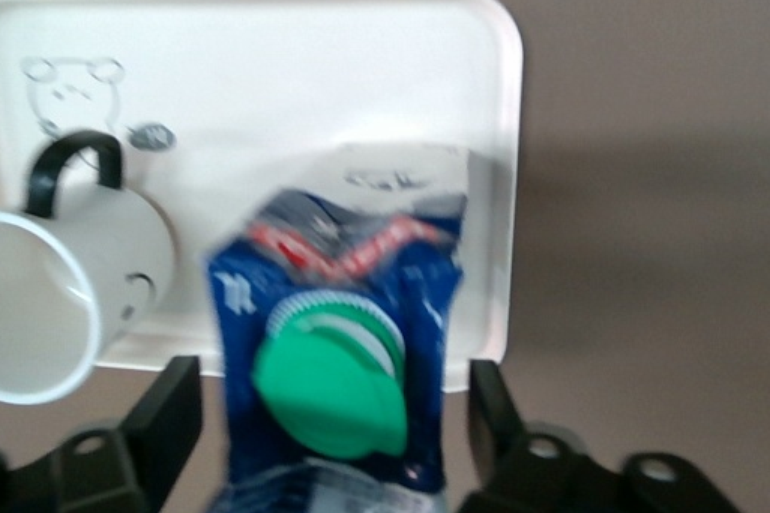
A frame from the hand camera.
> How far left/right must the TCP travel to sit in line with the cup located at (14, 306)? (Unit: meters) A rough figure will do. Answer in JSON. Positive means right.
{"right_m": -0.19}
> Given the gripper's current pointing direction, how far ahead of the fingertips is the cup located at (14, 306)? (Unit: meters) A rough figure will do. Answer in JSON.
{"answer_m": 0.15}
